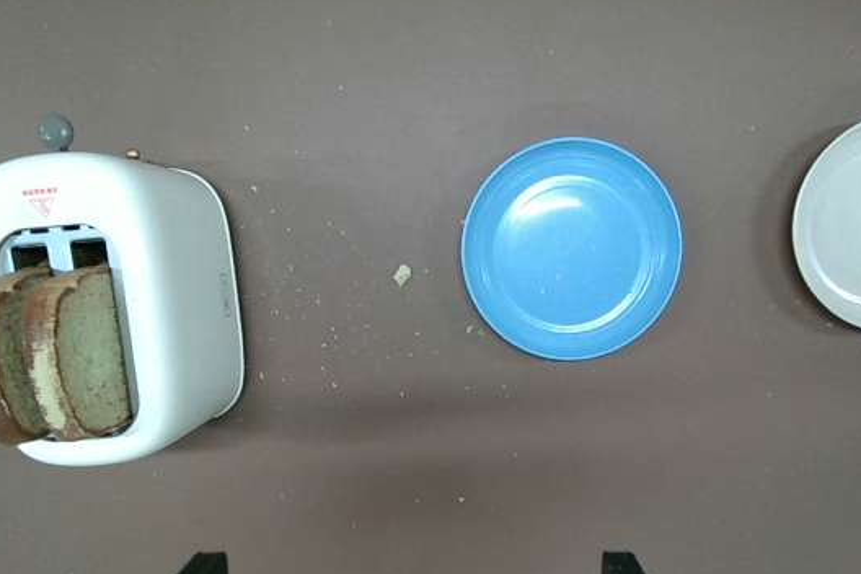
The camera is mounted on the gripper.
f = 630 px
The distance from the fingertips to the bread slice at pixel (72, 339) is 12.8 in.
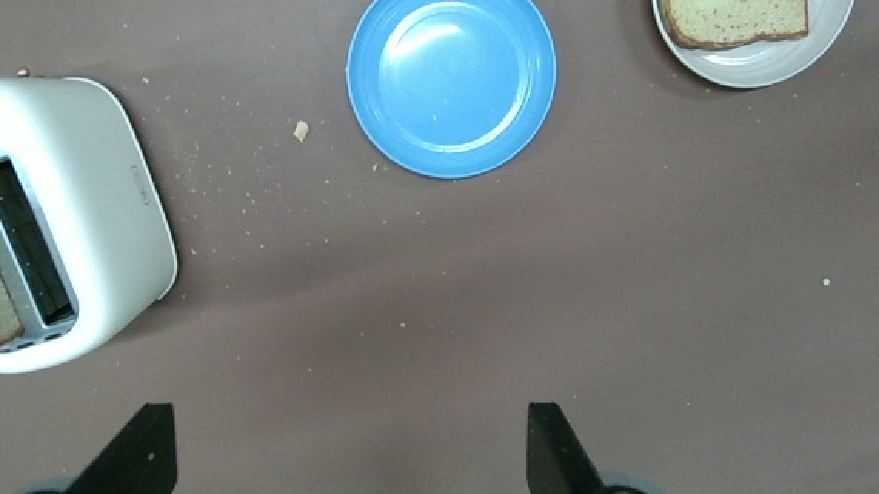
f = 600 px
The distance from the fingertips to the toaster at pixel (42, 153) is 14.6 in.
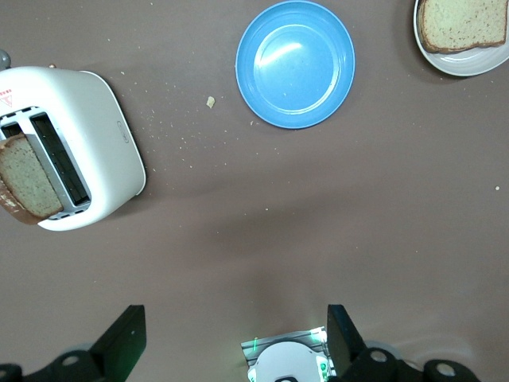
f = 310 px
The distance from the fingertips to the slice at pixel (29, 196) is 13.8 in.
